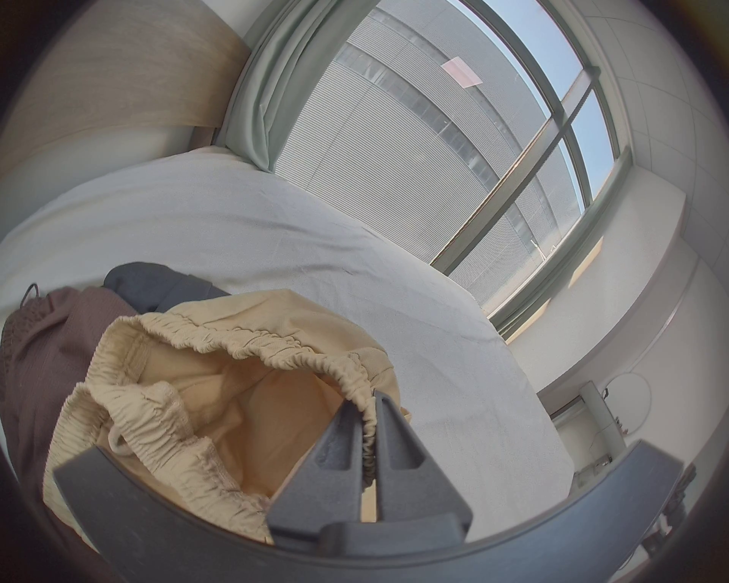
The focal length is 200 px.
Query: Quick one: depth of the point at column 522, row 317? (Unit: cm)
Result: 168.4 centimeters
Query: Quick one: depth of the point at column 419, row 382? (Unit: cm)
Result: 35.3 centimeters
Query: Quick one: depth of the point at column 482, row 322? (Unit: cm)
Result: 105.7 centimeters
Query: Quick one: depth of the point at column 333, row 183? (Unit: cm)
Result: 100.3 centimeters
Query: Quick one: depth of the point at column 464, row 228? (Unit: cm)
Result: 132.7 centimeters
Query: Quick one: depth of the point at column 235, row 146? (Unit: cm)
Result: 63.3 centimeters
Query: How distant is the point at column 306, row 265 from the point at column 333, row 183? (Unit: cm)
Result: 80.8 centimeters
